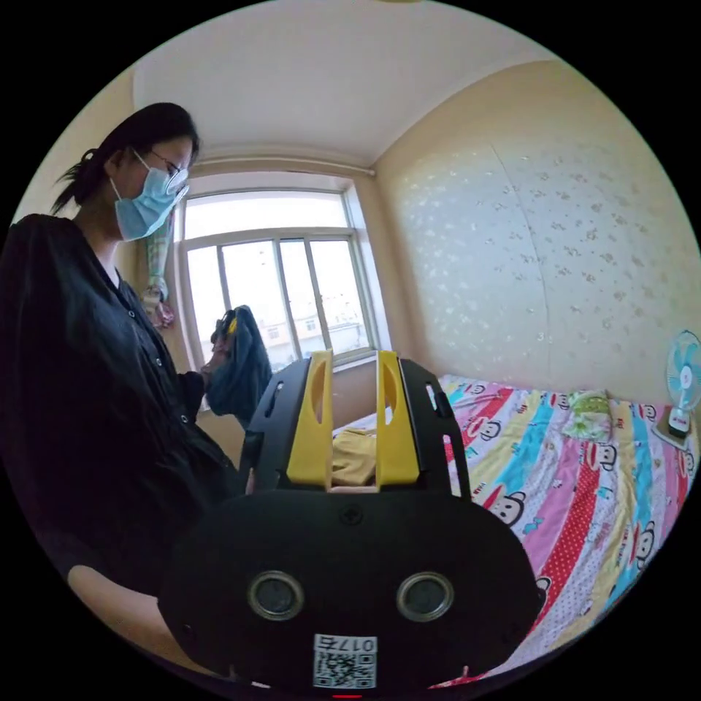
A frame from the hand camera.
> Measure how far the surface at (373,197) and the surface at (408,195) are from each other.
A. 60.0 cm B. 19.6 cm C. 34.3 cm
A.
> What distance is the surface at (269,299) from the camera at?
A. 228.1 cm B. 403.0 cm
A.
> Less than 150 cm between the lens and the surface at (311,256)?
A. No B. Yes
A.
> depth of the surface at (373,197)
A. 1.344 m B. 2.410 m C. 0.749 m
B.
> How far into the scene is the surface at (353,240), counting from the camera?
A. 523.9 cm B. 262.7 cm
B.
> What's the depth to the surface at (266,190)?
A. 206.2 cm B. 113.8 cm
A.
